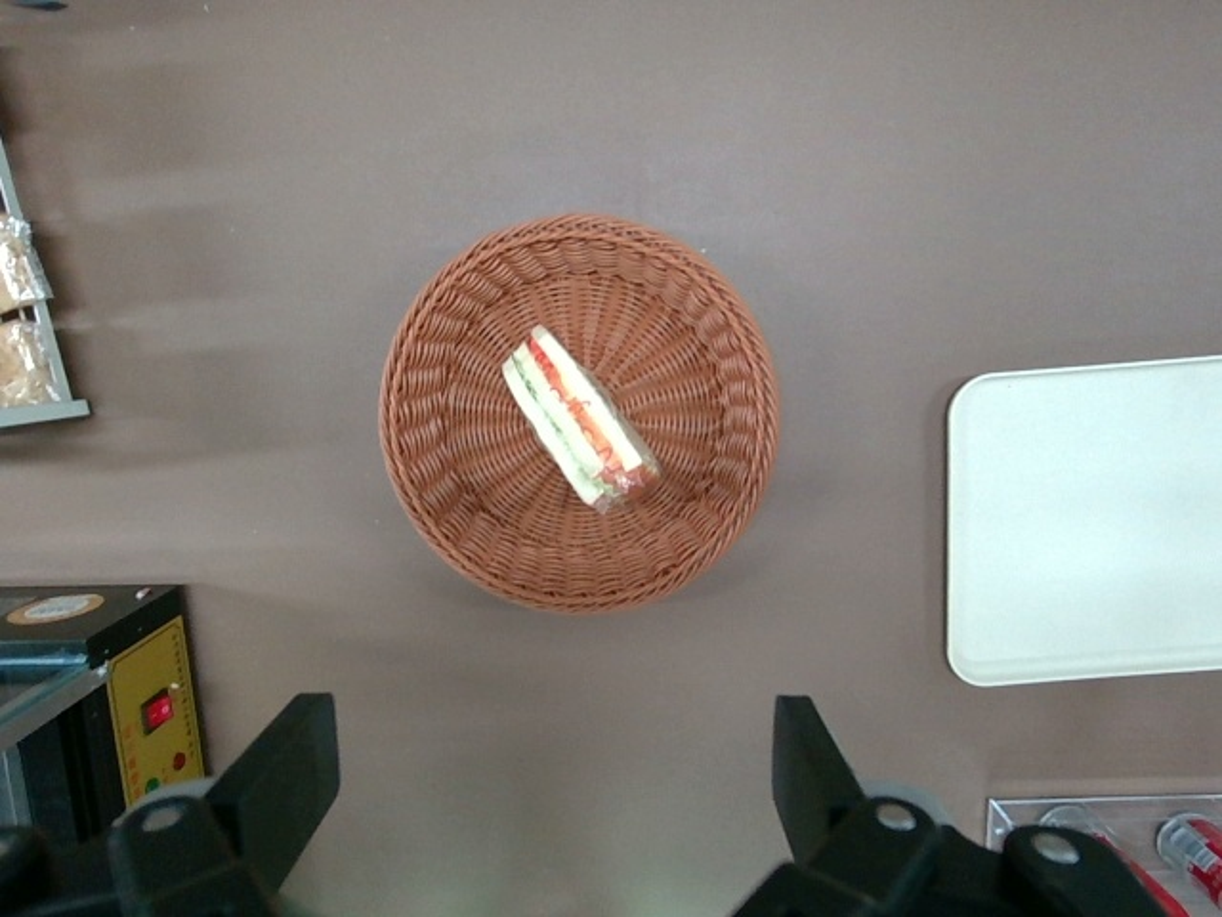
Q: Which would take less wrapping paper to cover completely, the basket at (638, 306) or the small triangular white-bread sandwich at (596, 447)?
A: The small triangular white-bread sandwich
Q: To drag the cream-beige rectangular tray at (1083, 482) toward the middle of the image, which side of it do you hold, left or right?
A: Left
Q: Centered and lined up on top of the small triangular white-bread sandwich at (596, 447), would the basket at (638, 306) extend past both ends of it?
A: Yes
